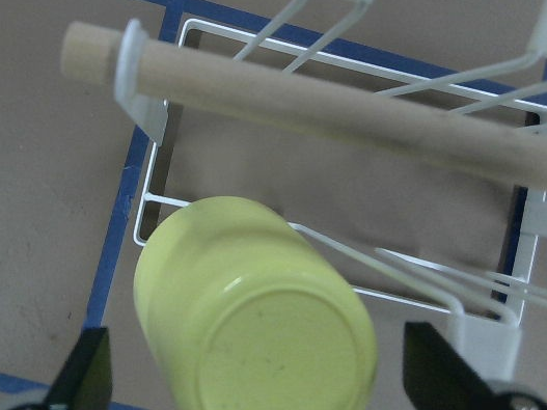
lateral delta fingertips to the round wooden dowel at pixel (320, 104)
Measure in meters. right by 0.012
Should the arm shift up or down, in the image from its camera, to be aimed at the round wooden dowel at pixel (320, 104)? up
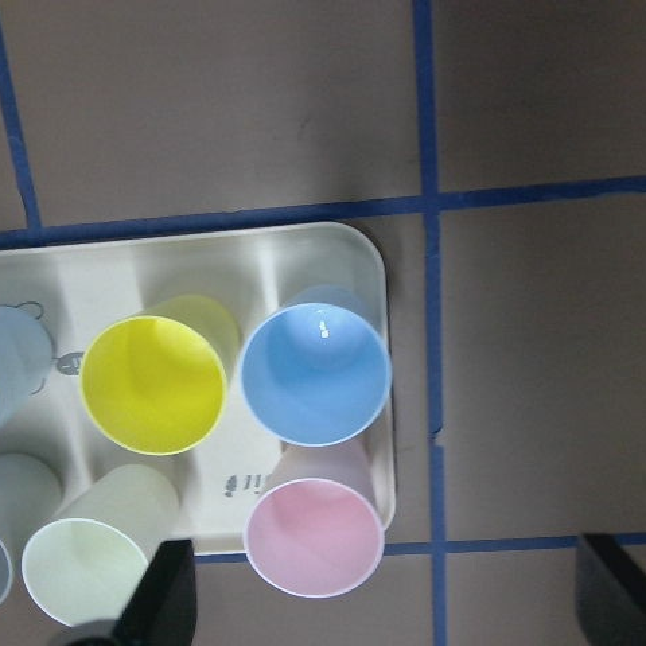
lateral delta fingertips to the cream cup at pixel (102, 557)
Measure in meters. left by 0.150
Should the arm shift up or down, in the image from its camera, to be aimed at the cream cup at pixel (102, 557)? down
